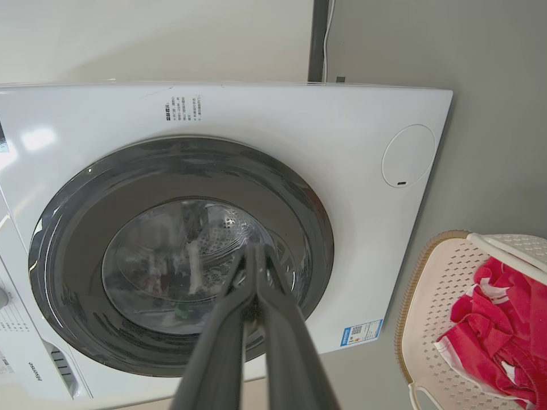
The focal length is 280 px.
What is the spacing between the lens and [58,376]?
20.80 inches

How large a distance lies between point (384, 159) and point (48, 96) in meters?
0.485

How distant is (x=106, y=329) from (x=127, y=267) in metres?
0.118

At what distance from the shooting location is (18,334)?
0.472m

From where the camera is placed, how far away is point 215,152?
1.248 ft

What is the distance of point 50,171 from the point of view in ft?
1.221

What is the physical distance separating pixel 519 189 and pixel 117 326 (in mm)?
659

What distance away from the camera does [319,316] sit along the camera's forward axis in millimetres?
573

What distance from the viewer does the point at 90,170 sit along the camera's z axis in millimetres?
361

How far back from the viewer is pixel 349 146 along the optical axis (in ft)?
1.472

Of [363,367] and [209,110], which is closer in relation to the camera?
[209,110]

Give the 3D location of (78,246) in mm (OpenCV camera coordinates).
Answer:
(-286, 61, 387)

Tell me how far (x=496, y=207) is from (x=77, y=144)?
60.0 cm

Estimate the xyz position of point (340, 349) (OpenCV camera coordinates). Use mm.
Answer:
(152, 330, 624)

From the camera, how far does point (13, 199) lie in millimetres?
377

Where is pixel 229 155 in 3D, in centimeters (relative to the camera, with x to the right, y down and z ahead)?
(-6.0, -6.7, 38.6)

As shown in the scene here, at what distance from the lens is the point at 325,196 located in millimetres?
469

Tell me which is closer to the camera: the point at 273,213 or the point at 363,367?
the point at 273,213

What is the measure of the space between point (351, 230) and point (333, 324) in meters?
0.227

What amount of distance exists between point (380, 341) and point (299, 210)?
416mm
